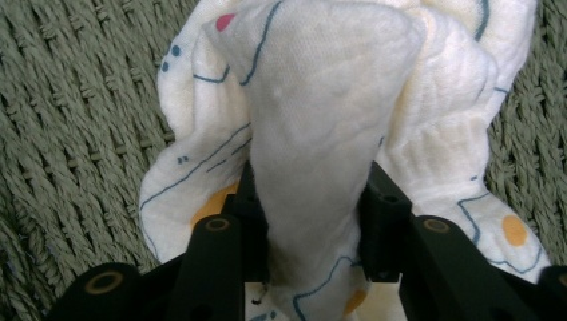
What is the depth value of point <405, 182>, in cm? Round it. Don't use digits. nine centimetres
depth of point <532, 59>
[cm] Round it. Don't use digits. ten centimetres
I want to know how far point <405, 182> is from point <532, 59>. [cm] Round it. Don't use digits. seven centimetres
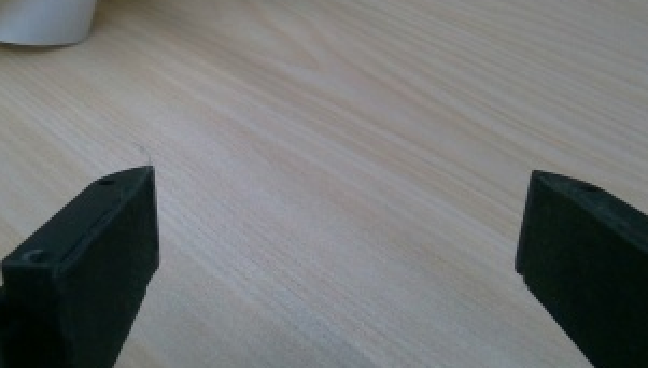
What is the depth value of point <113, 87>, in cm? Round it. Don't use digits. eighteen centimetres
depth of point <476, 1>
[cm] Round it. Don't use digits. twenty-six centimetres
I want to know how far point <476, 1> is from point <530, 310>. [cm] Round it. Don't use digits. eighteen centimetres
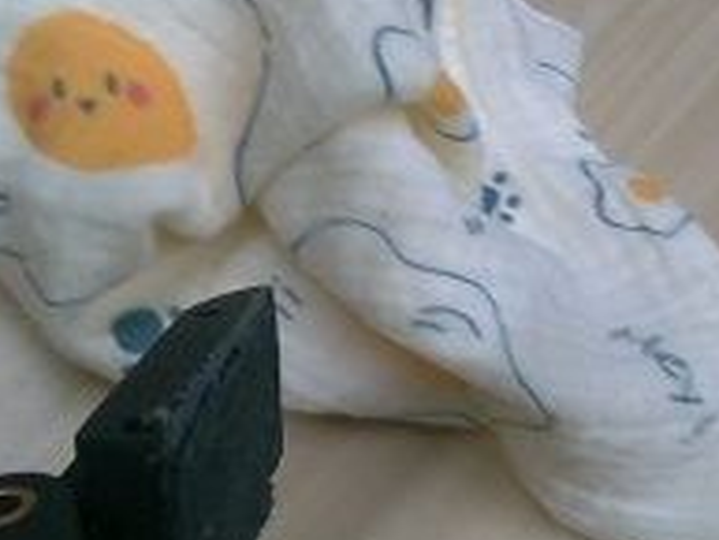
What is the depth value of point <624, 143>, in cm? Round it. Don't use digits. twenty-three centimetres
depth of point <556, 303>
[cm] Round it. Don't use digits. fifteen centimetres
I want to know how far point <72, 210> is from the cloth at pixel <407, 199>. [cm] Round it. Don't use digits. six centimetres
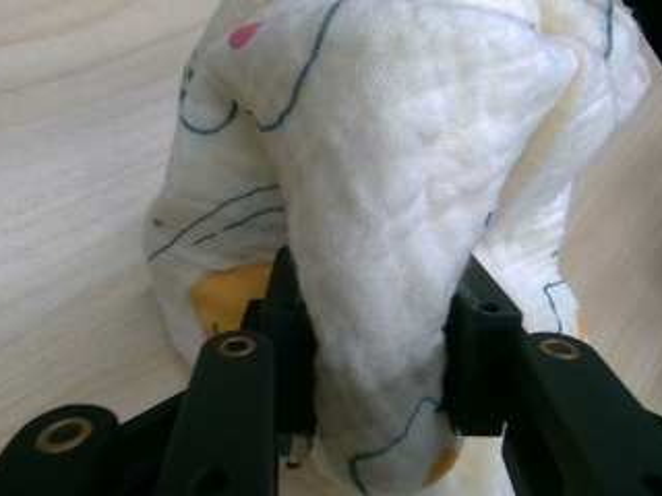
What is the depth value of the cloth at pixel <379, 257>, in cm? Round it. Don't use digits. seven centimetres
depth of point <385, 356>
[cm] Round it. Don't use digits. seven centimetres
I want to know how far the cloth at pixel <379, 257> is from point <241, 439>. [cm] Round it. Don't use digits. three centimetres
